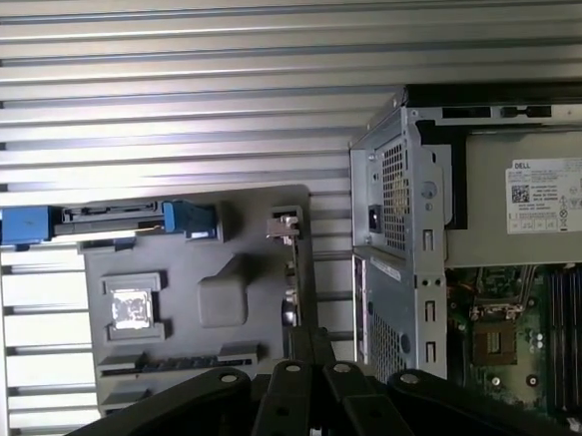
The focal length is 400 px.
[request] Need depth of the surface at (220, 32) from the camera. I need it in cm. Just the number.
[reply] 37.4
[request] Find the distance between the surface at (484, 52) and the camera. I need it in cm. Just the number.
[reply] 37.9
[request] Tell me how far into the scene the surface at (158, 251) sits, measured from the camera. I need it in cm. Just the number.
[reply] 36.8
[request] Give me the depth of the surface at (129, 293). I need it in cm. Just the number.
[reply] 35.7
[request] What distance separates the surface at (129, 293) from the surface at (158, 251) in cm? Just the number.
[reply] 4.6
